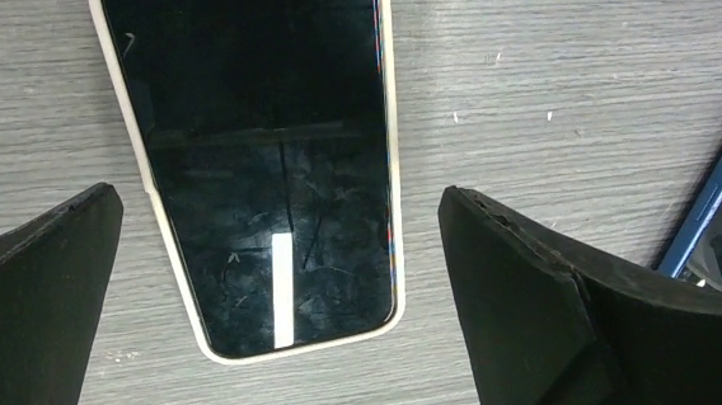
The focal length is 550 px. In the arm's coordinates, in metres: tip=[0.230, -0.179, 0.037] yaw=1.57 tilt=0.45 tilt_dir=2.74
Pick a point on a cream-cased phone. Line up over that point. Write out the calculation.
Cream-cased phone: at (256, 126)
Where the gripper would land: (276, 168)
Offset right in the image ≈ -0.006 m
Offset up in the image ≈ 0.014 m
Image right, in the arm's axes = (cos(yaw), sin(yaw)) = (cos(1.57), sin(1.57)) = (0.001, 1.000)
Image up, in the arm's axes = (-sin(yaw), cos(yaw)) = (-1.000, 0.001)
Move = offset right × image right + offset up × image up = -0.006 × (0.001, 1.000) + 0.014 × (-1.000, 0.001) = (-0.014, -0.006) m
Goal = tip + move = (0.230, -0.179) + (-0.014, -0.006) = (0.216, -0.185) m
Length of the move = √((-0.014)² + (-0.006)²) = 0.015 m
Already lined up (within 0.02 m)? 0.015 < 0.02, so yes
